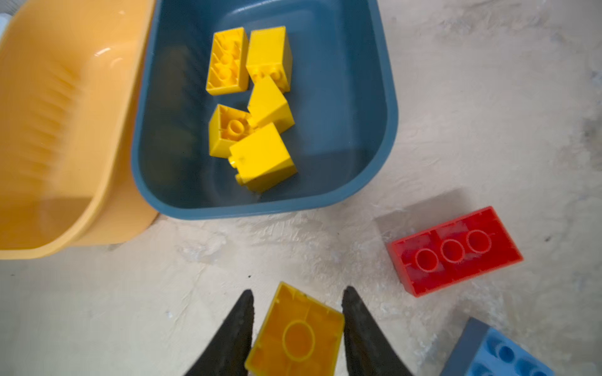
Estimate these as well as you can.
Operator: how far away is the spot at (46, 108) from the camera in this shot
Robot: 22.1 cm
Operator: Depth check: which is nearer the camera, the dark teal tub at (375, 97) or the yellow brick at (296, 335)?
Robot: the yellow brick
Operator: How much farther from the viewer is the spot at (114, 228) than the spot at (496, 357)?
Robot: 4.3 cm
Operator: For the log: distance between the dark teal tub at (375, 97) and the spot at (144, 309)?
Robot: 23.6 cm
